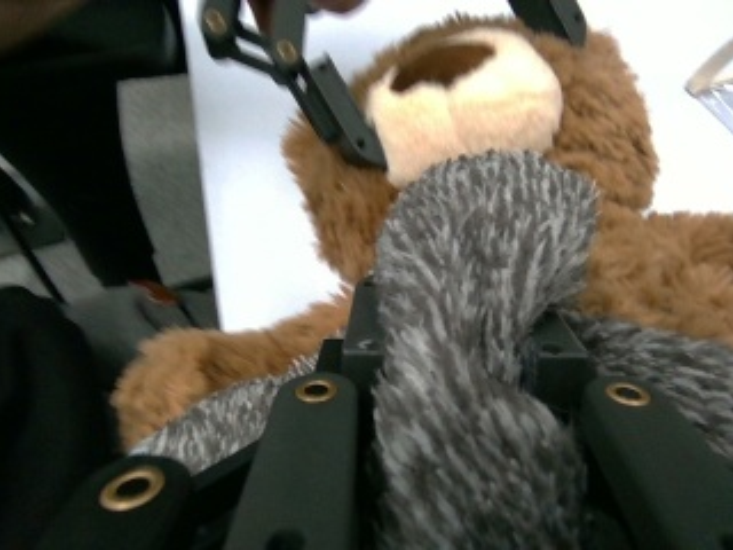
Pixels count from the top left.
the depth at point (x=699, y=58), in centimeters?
I'd say 31.3 centimeters.
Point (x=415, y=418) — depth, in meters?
Roughly 0.067 meters from the viewpoint.
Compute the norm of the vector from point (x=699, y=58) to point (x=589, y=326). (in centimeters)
The distance is about 32.0 centimeters.
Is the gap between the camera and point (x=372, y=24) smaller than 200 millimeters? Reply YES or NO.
NO
